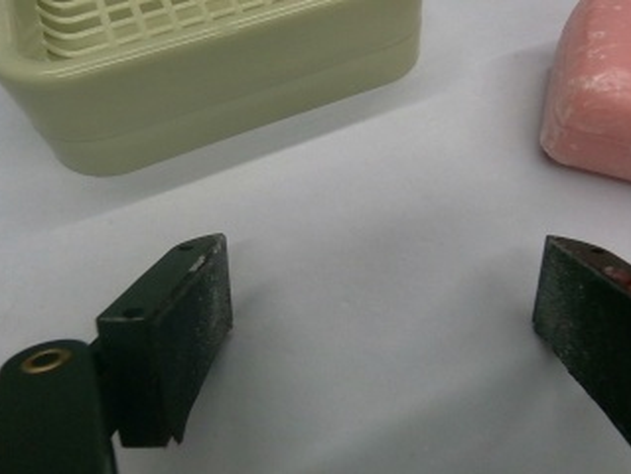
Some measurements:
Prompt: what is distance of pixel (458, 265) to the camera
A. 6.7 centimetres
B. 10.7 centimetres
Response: B. 10.7 centimetres

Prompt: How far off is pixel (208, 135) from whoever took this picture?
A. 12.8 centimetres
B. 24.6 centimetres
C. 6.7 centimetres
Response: A. 12.8 centimetres

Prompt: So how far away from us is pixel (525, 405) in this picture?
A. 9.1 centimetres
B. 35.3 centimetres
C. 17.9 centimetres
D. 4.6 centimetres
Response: A. 9.1 centimetres

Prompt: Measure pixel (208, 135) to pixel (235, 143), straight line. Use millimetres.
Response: 8 millimetres

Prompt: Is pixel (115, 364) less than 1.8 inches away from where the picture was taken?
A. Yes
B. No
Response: B. No

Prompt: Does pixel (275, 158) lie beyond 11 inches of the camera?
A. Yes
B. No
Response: B. No

